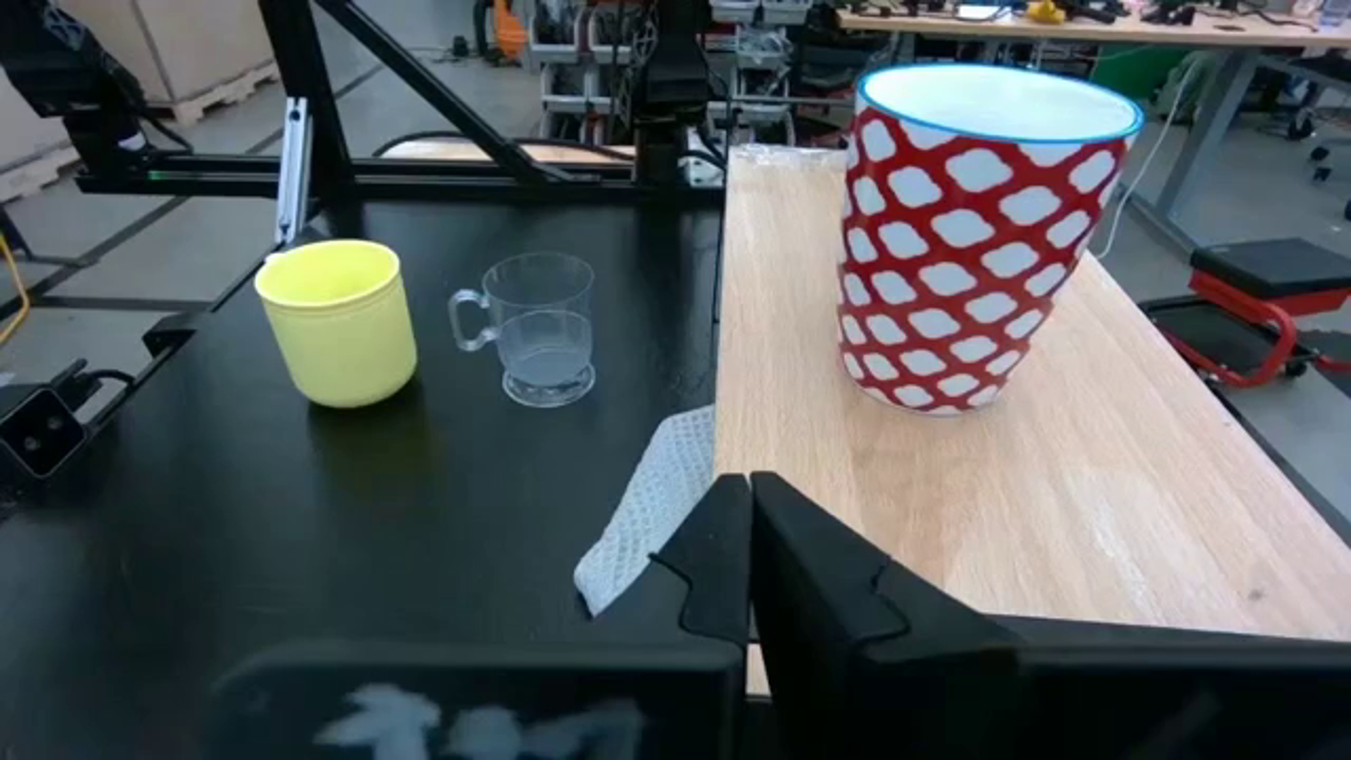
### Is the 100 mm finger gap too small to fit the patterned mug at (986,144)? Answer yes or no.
no

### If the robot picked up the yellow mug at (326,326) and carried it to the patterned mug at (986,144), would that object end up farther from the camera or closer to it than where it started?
closer

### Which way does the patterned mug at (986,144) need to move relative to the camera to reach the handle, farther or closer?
farther

